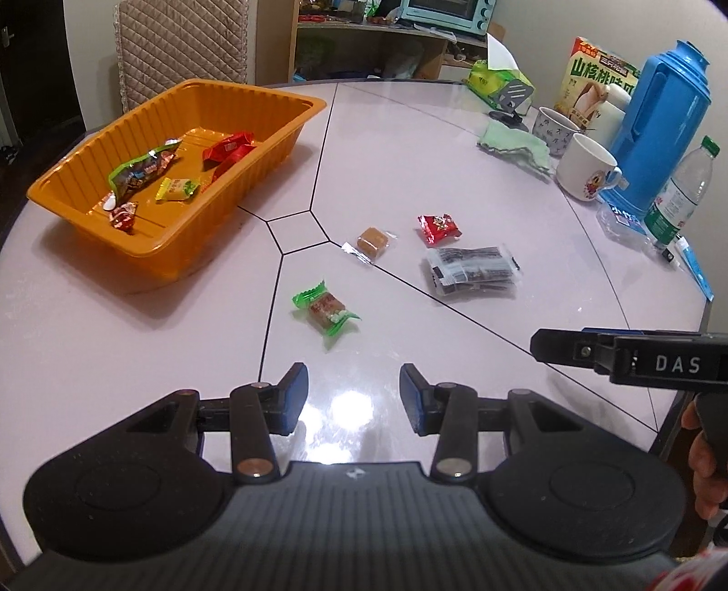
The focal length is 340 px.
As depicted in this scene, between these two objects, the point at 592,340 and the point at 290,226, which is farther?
the point at 290,226

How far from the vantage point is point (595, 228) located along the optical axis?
40.5 cm

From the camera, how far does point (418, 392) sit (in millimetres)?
105

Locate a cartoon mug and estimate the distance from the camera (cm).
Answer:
[587,168], 39.2 cm

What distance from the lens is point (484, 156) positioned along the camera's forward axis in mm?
461

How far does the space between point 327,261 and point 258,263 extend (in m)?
0.059

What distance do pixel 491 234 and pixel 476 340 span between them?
14.1cm

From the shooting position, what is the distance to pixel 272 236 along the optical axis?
0.297 meters

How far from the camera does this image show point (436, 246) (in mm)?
321

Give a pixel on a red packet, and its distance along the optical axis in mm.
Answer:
[439, 227], 313 mm

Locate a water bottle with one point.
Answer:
(682, 191)

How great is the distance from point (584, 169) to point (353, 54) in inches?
49.41

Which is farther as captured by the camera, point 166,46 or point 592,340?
point 166,46

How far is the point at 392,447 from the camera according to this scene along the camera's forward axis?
203 mm

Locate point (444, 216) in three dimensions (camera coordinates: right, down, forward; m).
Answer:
(0.089, -0.072, 0.330)

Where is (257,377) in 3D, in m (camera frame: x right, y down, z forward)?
(-0.067, 0.061, 0.219)

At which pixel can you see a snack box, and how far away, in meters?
[596,77], 0.474 meters

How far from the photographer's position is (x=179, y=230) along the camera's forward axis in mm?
198

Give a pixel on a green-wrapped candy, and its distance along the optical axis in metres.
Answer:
(325, 312), 0.239 metres

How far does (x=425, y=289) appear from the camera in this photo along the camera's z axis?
0.286 metres

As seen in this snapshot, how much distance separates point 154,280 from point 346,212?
0.627 ft

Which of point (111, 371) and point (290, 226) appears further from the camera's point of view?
point (290, 226)

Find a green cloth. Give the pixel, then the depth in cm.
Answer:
(514, 148), 44.7 cm
